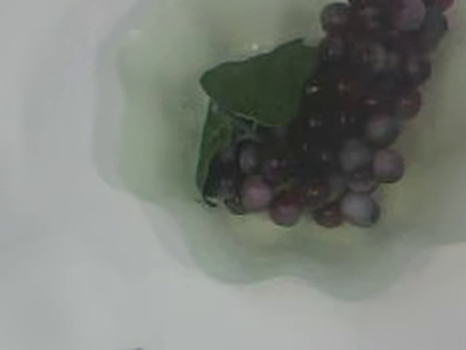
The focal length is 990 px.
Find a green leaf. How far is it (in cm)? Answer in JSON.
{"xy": [258, 89], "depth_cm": 53.4}
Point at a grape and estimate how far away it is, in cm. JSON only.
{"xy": [360, 210], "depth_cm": 53.6}
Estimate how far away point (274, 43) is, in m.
0.596
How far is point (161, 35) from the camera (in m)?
0.554
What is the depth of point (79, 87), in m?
0.595
